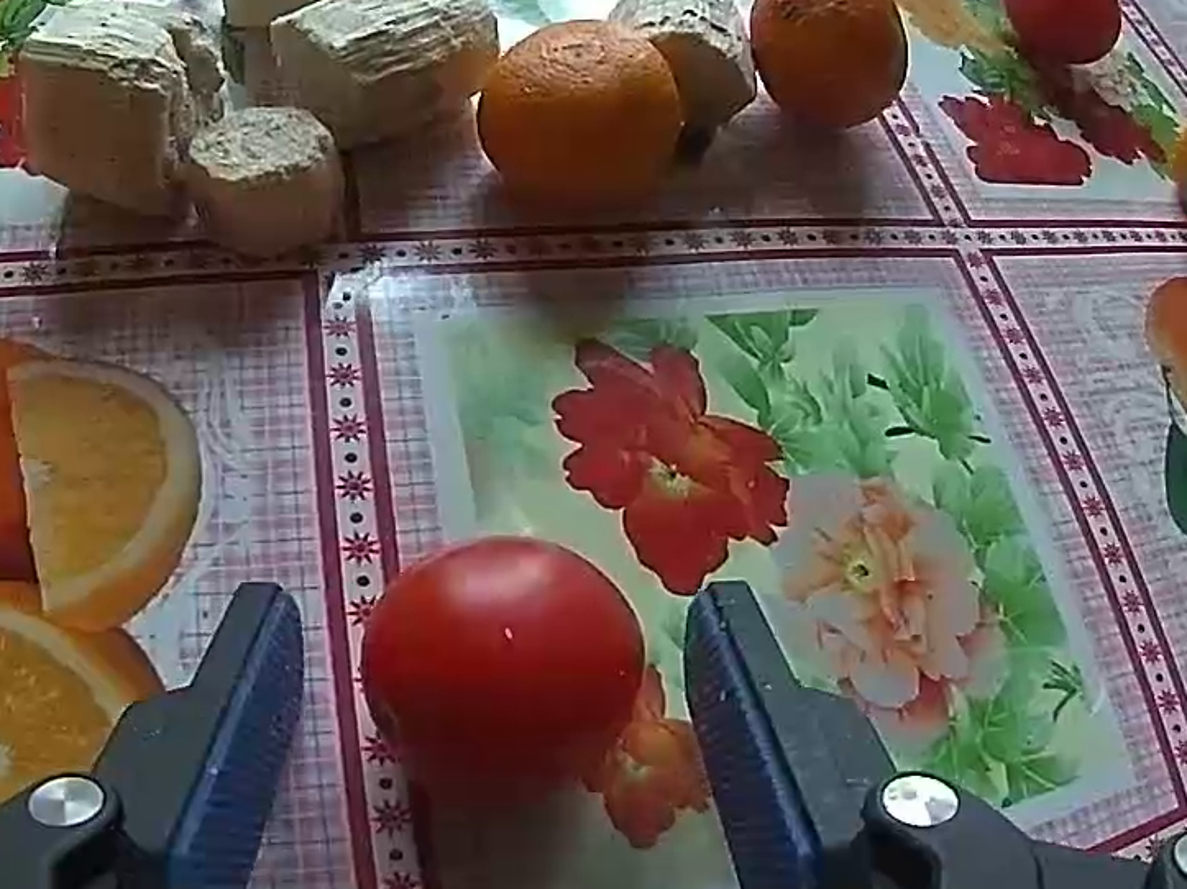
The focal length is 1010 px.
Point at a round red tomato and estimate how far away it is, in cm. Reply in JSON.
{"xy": [499, 658], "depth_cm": 10.4}
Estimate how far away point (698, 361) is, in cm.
16.3
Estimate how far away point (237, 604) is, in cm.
11.1
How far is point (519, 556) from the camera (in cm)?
11.1
